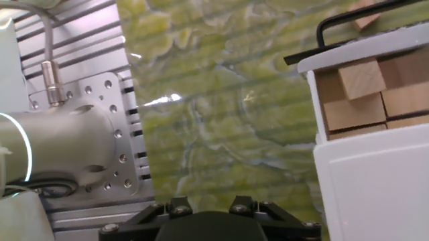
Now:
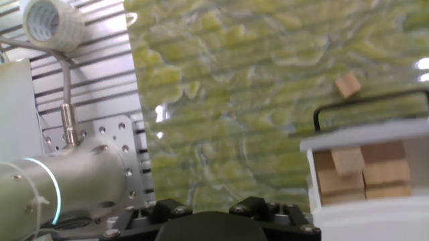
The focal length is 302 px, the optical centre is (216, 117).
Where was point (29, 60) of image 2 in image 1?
[13, 21]
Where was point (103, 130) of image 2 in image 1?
[89, 90]
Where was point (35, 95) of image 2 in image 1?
[21, 58]
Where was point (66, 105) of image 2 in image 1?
[47, 62]
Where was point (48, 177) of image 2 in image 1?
[16, 129]
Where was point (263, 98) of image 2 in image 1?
[264, 41]
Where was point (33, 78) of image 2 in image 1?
[18, 40]
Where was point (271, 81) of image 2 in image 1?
[272, 20]
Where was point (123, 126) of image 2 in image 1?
[109, 84]
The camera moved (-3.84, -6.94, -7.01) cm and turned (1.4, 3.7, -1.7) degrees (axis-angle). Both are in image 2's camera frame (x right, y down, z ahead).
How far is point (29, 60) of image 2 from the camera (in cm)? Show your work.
In image 1: (13, 21)
Lens distortion: small
With the camera's turn undone = (13, 21) rotated by (-1.4, -3.7, 1.7) degrees = (-12, 18)
Shift in y = 18 - 60 = -42 px
Pixels from centre = 18 - 117 = -99 px
Depth = (focal length * move down - pixels from centre * move ahead) / shift = (302 * (-6.94) - (-99) * (-7.01)) / (-42) = (-2095.88 - 693.99) / (-42) = -2789.87 / (-42) = 66.4 cm
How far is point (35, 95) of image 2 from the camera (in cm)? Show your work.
In image 1: (21, 58)
Lens distortion: small
With the camera's turn undone = (21, 58) rotated by (-1.4, -3.7, 1.7) degrees = (-5, 57)
Shift in x = -5 - 35 = -40 px
Pixels from centre = -5 - 216 = -221 px
Depth = (focal length * move right - pixels from centre * move ahead) / shift = (302 * (-3.84) - (-221) * (-7.01)) / (-40) = (-1159.68 - 1549.21) / (-40) = -2708.89 / (-40) = 67.7 cm
